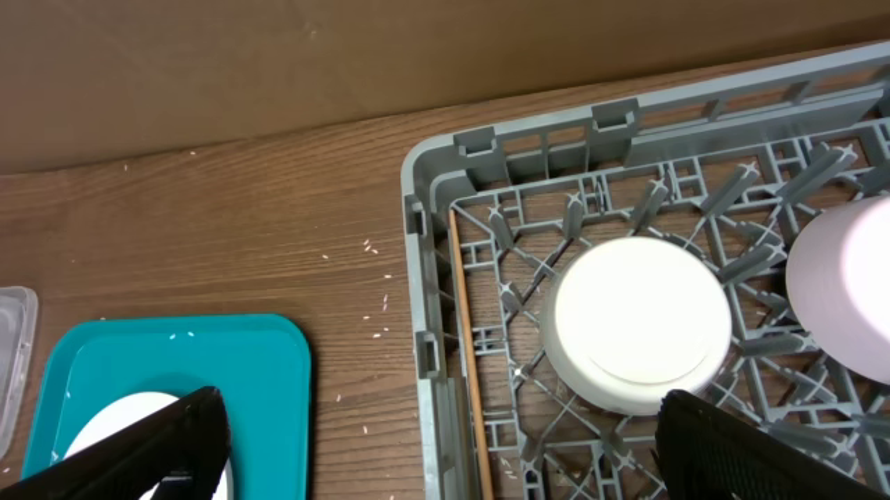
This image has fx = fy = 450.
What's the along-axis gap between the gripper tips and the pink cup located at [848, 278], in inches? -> Approximately 5.8 inches.
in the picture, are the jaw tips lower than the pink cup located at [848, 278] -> Yes.
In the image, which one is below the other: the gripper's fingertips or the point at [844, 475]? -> In the image, the point at [844, 475] is below the gripper's fingertips.
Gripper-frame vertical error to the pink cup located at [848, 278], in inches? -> The gripper should go 1.8 inches down.
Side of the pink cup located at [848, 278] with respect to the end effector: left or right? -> Looks like right.
